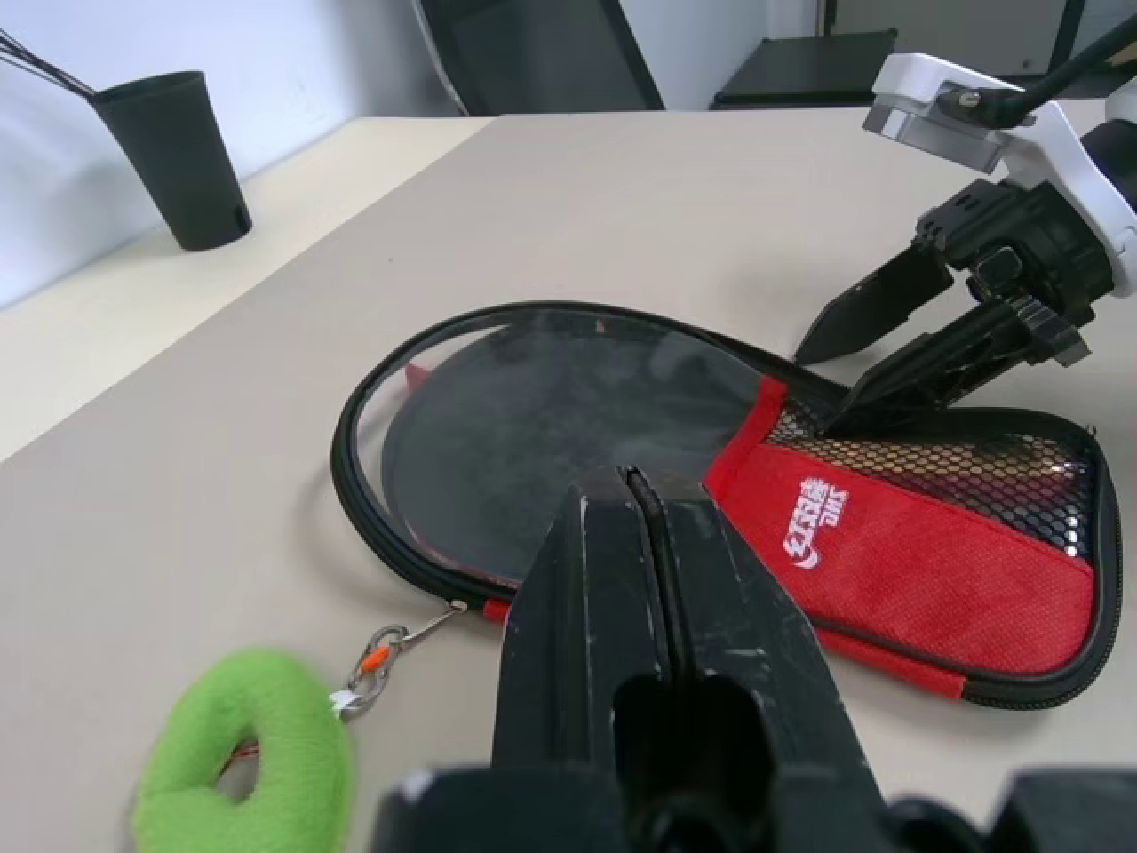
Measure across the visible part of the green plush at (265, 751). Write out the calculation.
Real size: about 5.6 cm
Endpoints: (155, 751), (349, 751)
Apparent size = 349 - 155 = 194 px
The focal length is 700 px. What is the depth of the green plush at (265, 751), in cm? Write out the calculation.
Depth = focal length * real size / apparent size = 700 * 5.6 / 194 = 20.2 cm
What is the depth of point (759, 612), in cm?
6.6
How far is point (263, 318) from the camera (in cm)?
46.1
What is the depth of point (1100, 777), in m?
0.053
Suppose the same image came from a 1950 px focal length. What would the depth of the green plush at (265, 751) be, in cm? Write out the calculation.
Depth = focal length * real size / apparent size = 1950 * 5.6 / 194 = 56.3 cm
